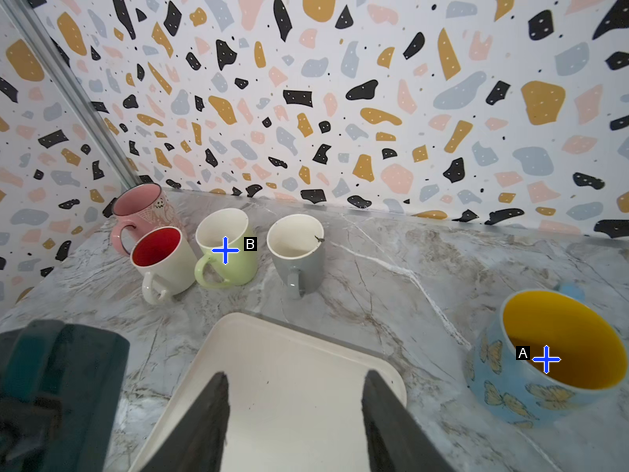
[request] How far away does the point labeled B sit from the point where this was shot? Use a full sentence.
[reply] The camera depth at the point labeled B is 38.1 cm.
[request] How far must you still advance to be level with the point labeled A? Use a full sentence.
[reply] The approach depth from the fingertips to the point labeled A is about 13.3 cm.
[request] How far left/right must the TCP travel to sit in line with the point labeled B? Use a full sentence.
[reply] The horizontal offset in the image from the tool tip to the point labeled B is 10.3 cm to the left.
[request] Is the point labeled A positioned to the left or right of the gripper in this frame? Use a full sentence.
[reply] With respect to the fingers, the point labeled A is located on the right.
